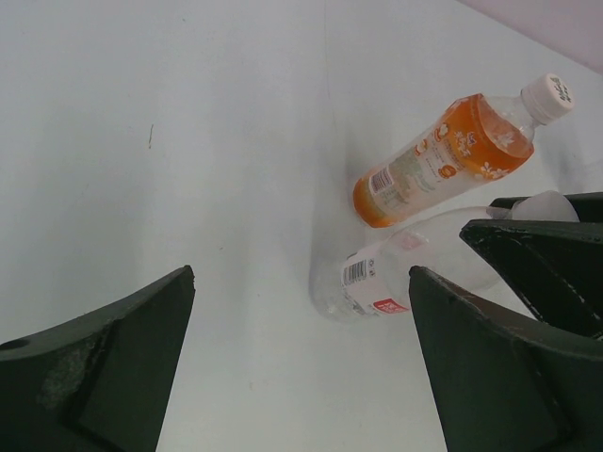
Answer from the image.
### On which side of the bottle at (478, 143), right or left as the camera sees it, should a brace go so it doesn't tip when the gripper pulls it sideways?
Left

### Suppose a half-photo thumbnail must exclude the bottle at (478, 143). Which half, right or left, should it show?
Left

